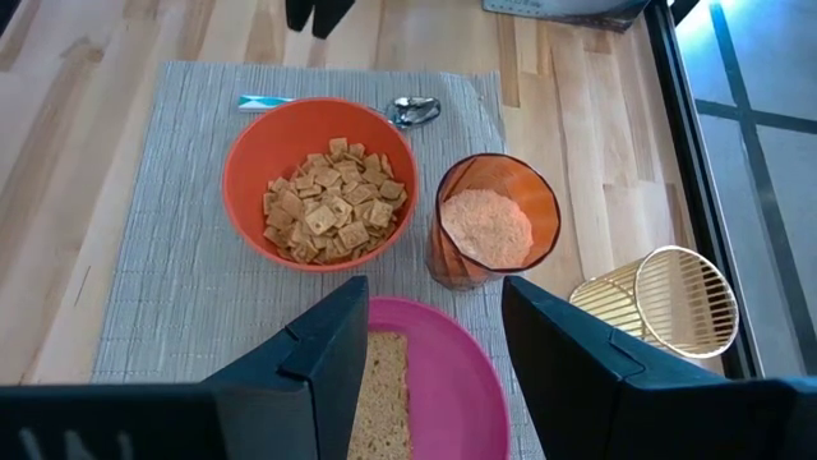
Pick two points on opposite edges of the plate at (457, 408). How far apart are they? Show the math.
Physical size ~ 7.0 cm
Edge pixels: (409, 389), (490, 360)
Apparent size = sqrt((490 - 409)**2 + (389 - 360)**2) = 86 px
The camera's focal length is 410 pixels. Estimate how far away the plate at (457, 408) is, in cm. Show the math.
Depth = focal length * physical size / apparent size = 410 * 7.0 / 86 = 33.4 cm
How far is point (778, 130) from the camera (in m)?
1.651
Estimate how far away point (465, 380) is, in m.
0.340
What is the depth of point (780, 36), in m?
1.890
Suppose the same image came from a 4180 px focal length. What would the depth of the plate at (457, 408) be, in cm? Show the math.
Depth = focal length * physical size / apparent size = 4180 * 7.0 / 86 = 340.2 cm
